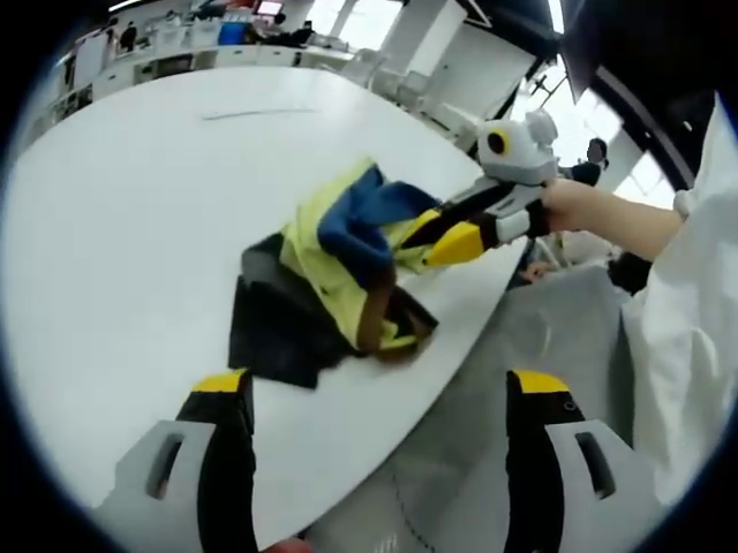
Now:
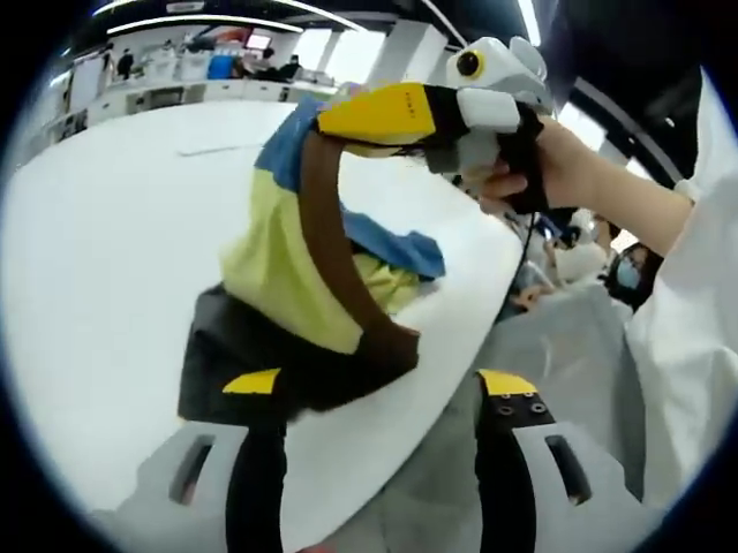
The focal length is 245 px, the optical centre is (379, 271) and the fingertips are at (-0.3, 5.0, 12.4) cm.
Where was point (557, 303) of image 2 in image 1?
[561, 281]
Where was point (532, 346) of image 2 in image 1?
[535, 318]
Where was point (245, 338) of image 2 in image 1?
[295, 292]
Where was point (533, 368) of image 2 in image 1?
[534, 338]
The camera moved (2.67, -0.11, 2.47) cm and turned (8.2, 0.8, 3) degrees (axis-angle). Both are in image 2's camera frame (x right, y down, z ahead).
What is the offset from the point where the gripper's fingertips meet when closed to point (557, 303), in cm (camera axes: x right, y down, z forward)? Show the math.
In image 1: (561, 281)
Lens distortion: too large to triangulate
Estimated depth: about 25.1 cm
Right of the camera: about 22.9 cm
Down from the camera: about 4.2 cm
Offset = (right, down, depth) - fingertips = (22.9, 4.2, 25.1) - (-0.3, 5.0, 12.4) = (23.2, -0.8, 12.7) cm
Between the fingers? no
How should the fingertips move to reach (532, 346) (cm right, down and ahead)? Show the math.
In image 1: (535, 318)
Lens distortion: too large to triangulate
Estimated depth: about 25.3 cm
Right of the camera: about 19.2 cm
Down from the camera: about 9.4 cm
Offset = (right, down, depth) - fingertips = (19.2, 9.4, 25.3) - (-0.3, 5.0, 12.4) = (19.5, 4.4, 12.9) cm
Between the fingers? no
